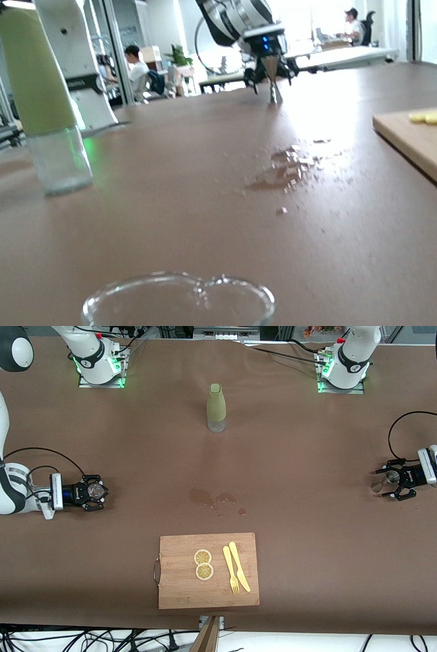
Query: I wonder if point (118, 132) is further away from the camera than point (221, 275).
Result: Yep.
Query: I wonder if point (249, 309) is further away from the camera than point (16, 230).
Result: Nope.
Query: I wonder if point (297, 209) is further away from the camera than point (219, 24).
Result: Nope.
Query: Depth of point (398, 178) from the viewer? Answer in centimetres. Just the number.
Result: 39
Query: I need the actual distance from point (16, 230) to point (398, 178), not the on-screen one. Answer in centimetres. Just the number.
Result: 40
